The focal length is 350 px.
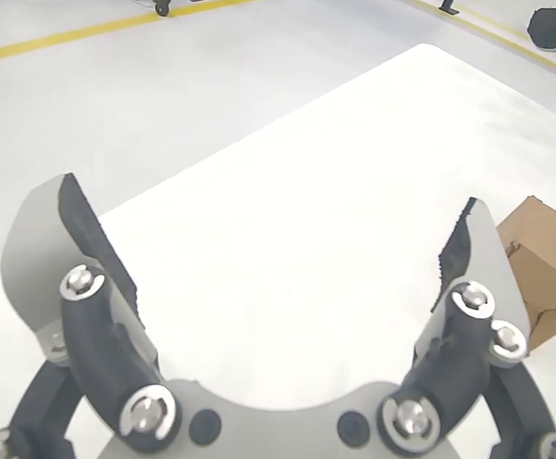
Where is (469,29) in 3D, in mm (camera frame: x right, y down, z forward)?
(1490, -1538, 2456)

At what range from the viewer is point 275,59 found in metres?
1.682

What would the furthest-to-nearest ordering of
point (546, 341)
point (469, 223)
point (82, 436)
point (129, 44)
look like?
point (129, 44) → point (546, 341) → point (82, 436) → point (469, 223)

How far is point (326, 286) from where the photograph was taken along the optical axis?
295 millimetres

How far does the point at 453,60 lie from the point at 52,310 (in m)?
0.754

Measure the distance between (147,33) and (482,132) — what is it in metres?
1.724

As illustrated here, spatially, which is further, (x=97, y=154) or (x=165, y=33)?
(x=165, y=33)

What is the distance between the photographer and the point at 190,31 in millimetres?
1720

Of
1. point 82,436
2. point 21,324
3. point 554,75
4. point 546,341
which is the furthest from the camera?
point 554,75

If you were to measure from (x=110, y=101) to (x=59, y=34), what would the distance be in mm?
629

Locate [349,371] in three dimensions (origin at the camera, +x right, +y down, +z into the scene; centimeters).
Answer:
(5.1, 10.0, 25.8)

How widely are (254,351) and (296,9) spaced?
2432 millimetres

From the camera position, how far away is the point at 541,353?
303 millimetres

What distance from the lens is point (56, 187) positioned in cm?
9.3

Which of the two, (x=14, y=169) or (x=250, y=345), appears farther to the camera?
(x=14, y=169)

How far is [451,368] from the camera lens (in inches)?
2.75

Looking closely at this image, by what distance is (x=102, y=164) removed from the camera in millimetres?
1113

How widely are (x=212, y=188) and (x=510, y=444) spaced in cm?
29.4

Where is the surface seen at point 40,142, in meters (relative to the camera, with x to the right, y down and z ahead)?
(-0.797, -0.288, 1.122)

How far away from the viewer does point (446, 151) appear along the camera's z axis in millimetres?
450

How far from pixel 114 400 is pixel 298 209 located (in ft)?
0.924

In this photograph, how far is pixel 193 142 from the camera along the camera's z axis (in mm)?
1237

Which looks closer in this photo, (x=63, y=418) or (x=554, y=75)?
(x=63, y=418)
